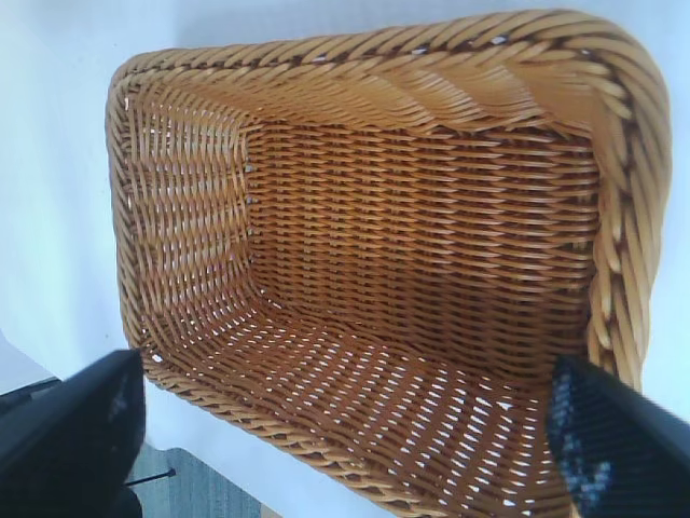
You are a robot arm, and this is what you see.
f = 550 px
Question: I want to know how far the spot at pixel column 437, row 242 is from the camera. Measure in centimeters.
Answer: I'd say 29.3 centimeters.

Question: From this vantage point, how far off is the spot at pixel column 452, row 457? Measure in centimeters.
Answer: 24.0 centimeters, roughly.

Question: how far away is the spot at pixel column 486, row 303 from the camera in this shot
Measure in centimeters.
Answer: About 28.1 centimeters.

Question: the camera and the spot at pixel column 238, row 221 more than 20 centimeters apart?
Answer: Yes

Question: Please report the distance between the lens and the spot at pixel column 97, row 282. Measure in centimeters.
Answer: It's roughly 52.7 centimeters from the lens.

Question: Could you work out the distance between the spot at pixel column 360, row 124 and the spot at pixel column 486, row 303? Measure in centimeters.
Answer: Approximately 11.8 centimeters.

